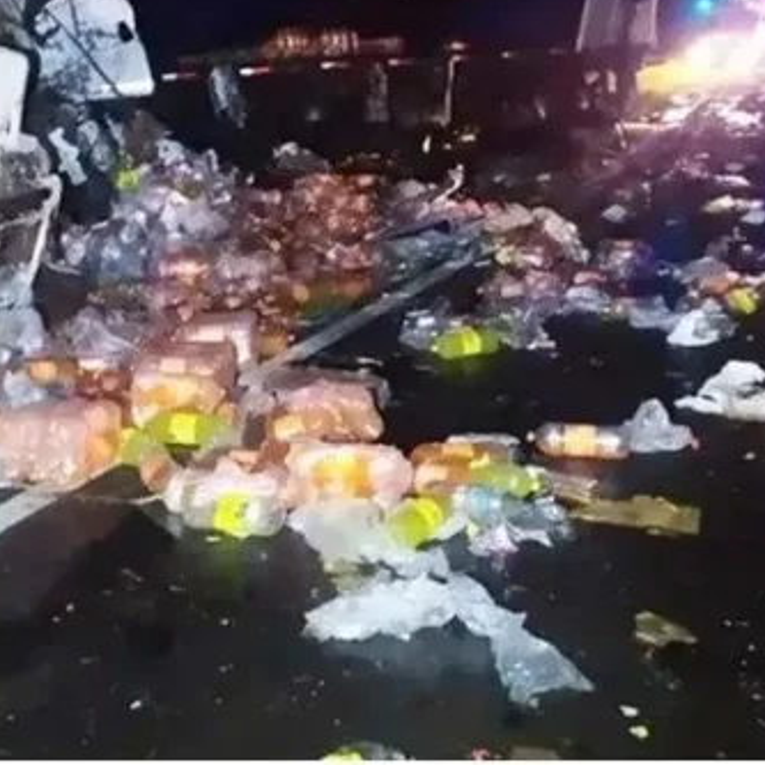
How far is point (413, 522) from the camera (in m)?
5.672
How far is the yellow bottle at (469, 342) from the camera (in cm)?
870.3
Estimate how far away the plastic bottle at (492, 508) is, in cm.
583.2
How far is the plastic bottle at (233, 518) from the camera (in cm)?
585.9
